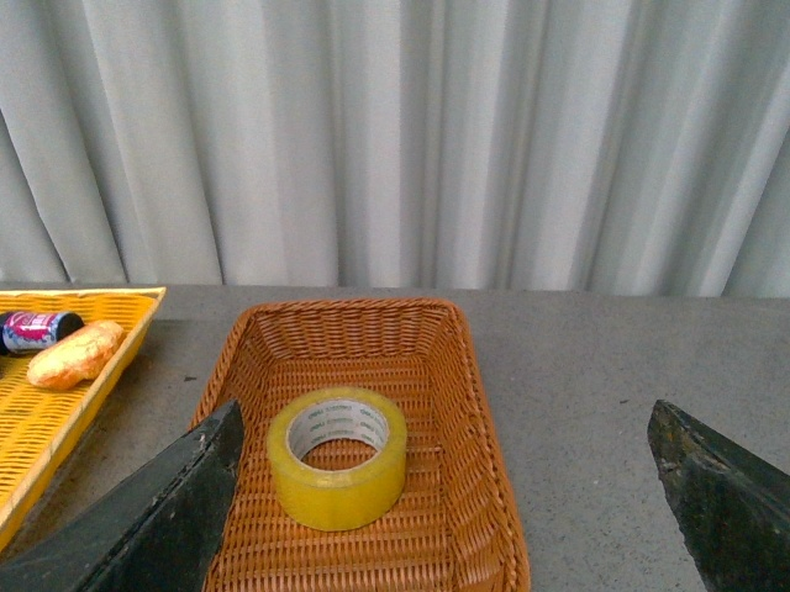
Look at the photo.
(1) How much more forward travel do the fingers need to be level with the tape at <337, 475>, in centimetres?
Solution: 16.1cm
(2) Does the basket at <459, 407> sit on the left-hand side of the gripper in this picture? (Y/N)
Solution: N
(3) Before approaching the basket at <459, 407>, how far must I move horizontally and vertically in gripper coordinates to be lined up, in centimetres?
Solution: Right by 4.7cm, down by 22.5cm
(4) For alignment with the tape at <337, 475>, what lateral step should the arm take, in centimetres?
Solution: Left by 4.9cm
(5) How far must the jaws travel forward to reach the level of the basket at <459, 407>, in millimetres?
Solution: 250mm
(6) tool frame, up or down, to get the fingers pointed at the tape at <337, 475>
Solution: Down
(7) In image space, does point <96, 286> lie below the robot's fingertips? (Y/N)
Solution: N
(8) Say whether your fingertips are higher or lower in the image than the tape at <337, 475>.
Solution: Higher
